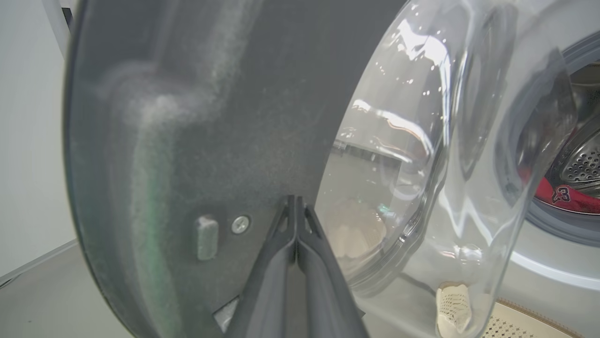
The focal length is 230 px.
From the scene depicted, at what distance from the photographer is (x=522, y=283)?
1.302ft

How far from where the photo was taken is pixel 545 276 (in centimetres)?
36.9

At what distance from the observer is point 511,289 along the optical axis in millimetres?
411

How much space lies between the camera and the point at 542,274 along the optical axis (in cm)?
37.2

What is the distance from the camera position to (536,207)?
0.355m
